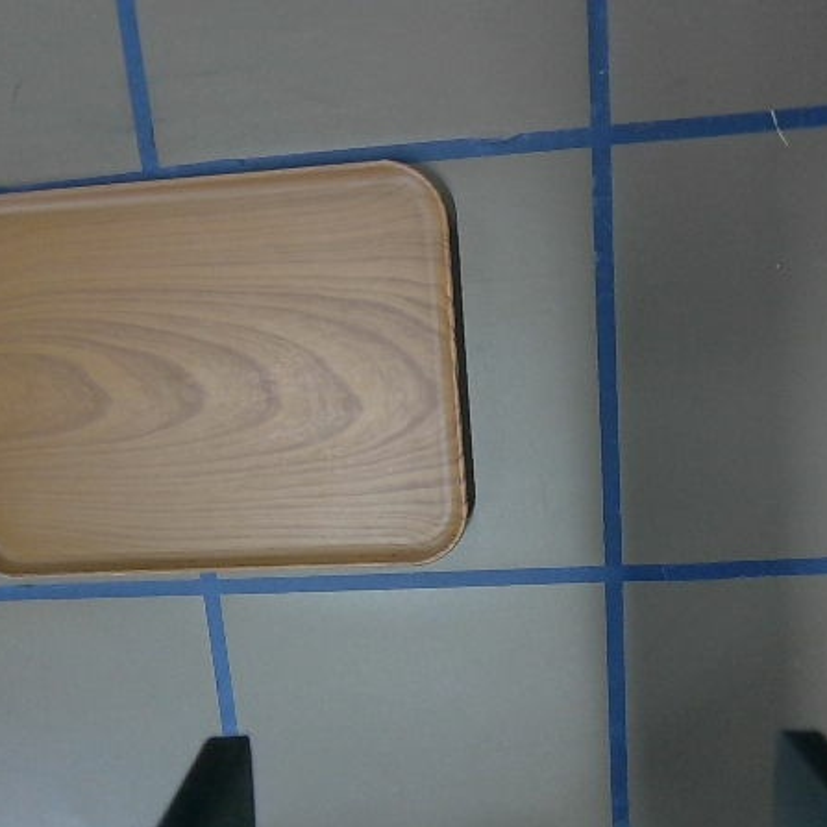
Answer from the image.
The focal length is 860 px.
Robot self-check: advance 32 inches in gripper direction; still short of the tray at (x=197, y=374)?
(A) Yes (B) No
B
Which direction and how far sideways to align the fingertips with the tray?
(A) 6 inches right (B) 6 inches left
B
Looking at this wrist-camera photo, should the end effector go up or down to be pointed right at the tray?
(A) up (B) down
A
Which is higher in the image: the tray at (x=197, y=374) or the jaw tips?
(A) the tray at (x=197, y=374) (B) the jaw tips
A
